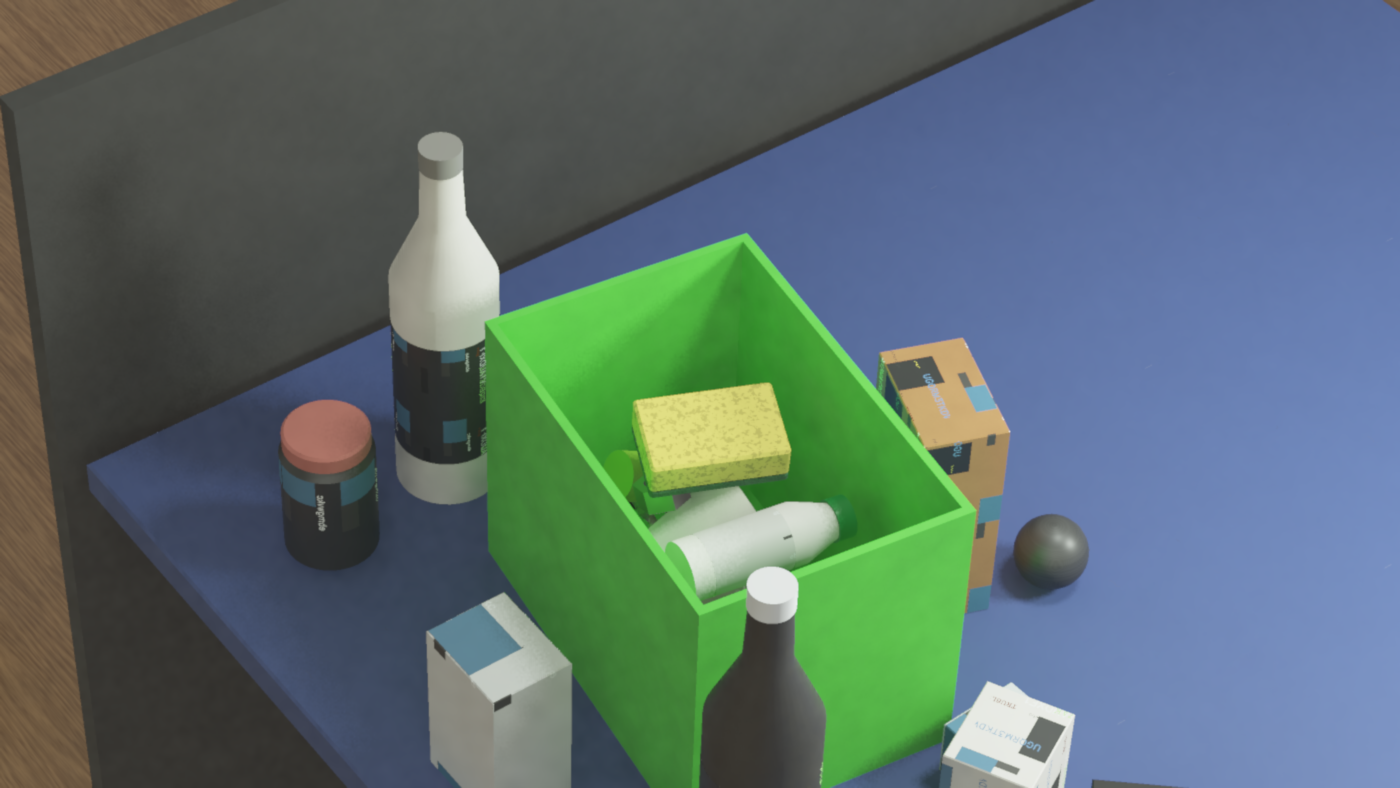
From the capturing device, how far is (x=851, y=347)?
2702 millimetres

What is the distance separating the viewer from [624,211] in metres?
2.841

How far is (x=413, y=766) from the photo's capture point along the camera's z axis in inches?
94.10

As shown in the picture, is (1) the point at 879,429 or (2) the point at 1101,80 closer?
(1) the point at 879,429

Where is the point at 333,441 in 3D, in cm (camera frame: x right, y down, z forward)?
(-25.1, 3.3, 245.3)

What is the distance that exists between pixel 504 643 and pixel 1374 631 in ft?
2.075

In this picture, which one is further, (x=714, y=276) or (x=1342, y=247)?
(x=1342, y=247)

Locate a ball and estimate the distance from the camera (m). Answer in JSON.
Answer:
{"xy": [1051, 551], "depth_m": 2.489}

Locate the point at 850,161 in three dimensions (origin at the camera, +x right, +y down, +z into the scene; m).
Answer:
(0.120, -0.186, 2.862)

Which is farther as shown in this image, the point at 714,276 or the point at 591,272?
the point at 591,272

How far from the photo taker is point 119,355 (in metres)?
2.579

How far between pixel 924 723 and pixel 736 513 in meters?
0.189

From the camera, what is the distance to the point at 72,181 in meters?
2.451

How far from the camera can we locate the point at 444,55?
260.7 cm

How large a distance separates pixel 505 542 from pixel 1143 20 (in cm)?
83.3

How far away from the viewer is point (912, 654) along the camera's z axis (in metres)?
2.336

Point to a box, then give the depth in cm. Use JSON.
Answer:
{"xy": [498, 701], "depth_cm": 226.3}

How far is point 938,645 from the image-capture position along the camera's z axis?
234.4cm

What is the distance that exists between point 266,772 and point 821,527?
0.792m
